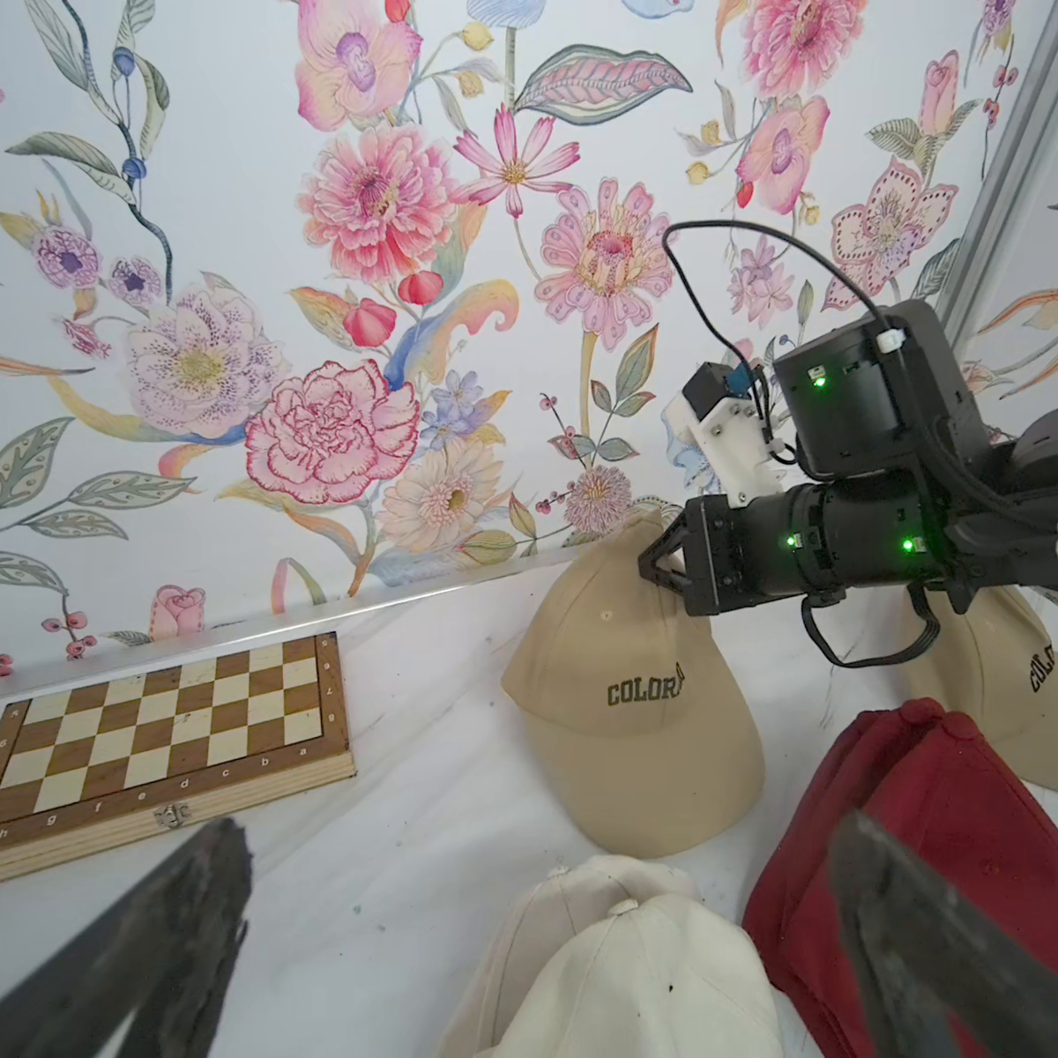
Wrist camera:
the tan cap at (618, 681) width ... 167 millimetres
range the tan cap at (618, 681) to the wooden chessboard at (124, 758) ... 348 millimetres
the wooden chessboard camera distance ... 412 millimetres
